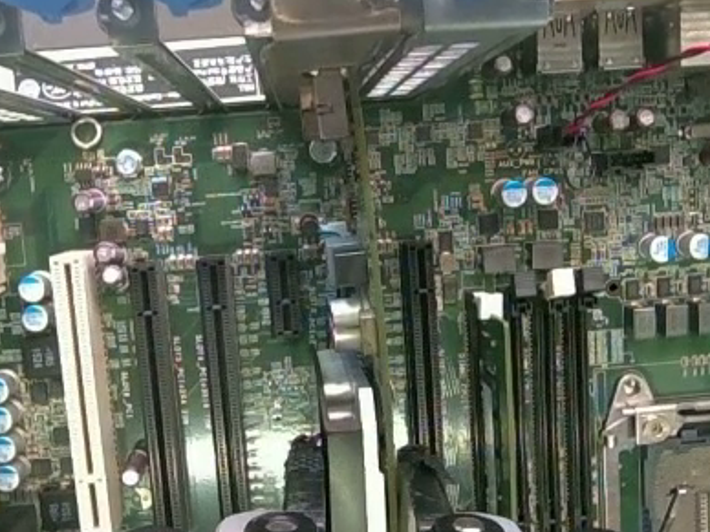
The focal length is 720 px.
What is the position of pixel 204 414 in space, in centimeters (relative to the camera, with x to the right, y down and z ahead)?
(-4.7, 4.6, 22.5)

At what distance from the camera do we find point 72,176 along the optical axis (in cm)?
21.3

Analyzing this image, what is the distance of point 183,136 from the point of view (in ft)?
0.706

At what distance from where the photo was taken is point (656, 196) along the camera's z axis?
0.229 m

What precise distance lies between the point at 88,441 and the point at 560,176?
0.540ft

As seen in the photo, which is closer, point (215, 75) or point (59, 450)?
point (215, 75)

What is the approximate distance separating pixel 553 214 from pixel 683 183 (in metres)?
0.043

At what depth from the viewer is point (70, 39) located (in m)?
0.111

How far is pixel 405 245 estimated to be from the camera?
22.2 centimetres

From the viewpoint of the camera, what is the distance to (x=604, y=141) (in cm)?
22.3

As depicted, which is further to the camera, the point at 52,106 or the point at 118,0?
the point at 52,106

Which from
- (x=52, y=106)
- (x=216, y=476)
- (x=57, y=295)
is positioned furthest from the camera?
(x=216, y=476)

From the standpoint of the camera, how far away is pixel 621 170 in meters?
0.227

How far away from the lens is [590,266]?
0.752ft

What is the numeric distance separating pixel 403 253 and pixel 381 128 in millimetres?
39

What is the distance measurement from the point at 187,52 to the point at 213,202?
9.4 cm

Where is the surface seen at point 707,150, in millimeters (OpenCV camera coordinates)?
(110, -36, 227)

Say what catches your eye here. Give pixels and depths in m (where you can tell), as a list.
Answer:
- motherboard (474, 278): 0.226 m
- gpu (354, 478)
